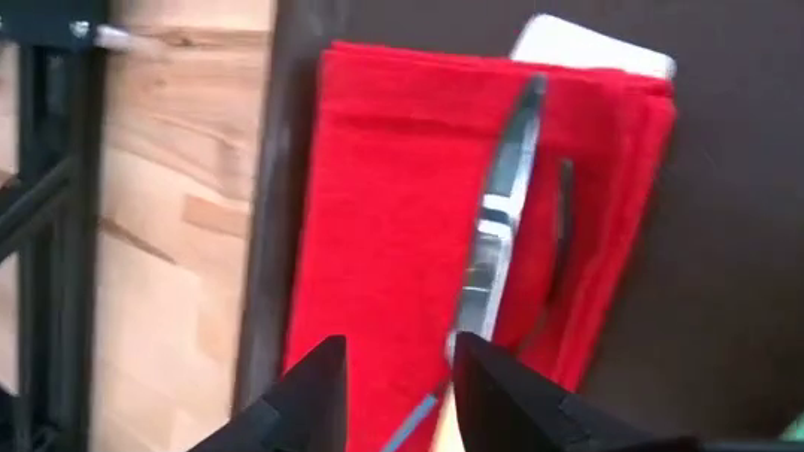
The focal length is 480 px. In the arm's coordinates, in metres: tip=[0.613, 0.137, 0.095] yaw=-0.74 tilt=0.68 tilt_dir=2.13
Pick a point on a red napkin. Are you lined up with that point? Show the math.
Red napkin: at (413, 114)
Where the gripper would land, going straight down: (510, 294)
Error right in the picture ≈ -0.038 m
Error up in the picture ≈ 0.060 m
Picture right, in the arm's axes = (cos(yaw), sin(yaw)) = (cos(-0.74), sin(-0.74)) = (0.738, -0.674)
Picture up, in the arm's axes = (-sin(yaw), cos(yaw)) = (0.674, 0.738)
Move = error right × picture right + error up × picture up = -0.038 × (0.738, -0.674) + 0.060 × (0.674, 0.738) = (0.012, 0.070) m
Goal = tip + move = (0.613, 0.137) + (0.012, 0.070) = (0.625, 0.207) m
Length of the move = √(0.012² + 0.070²) = 0.071 m
Lined up (within 0.02 m)? 0.071 ≥ 0.02, so no
